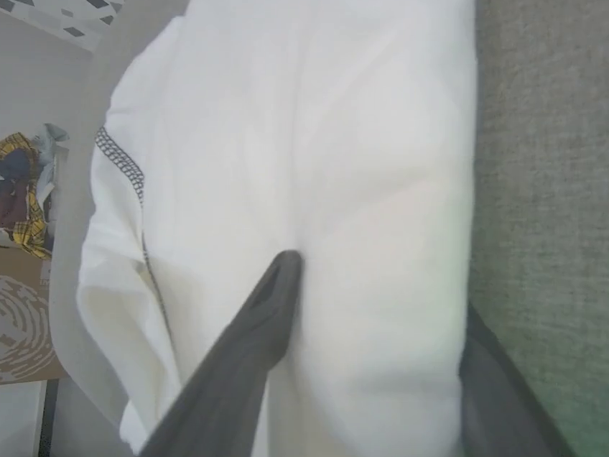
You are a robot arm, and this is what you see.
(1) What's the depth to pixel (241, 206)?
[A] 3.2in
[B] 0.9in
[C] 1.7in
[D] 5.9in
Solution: [D] 5.9in
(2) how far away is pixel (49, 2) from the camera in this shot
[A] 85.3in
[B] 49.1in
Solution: [B] 49.1in
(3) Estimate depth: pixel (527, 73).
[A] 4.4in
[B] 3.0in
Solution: [B] 3.0in
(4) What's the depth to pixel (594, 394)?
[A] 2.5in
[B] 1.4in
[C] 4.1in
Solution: [A] 2.5in
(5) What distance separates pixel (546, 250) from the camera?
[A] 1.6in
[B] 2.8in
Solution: [B] 2.8in
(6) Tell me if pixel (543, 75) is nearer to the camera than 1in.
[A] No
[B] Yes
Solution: [A] No
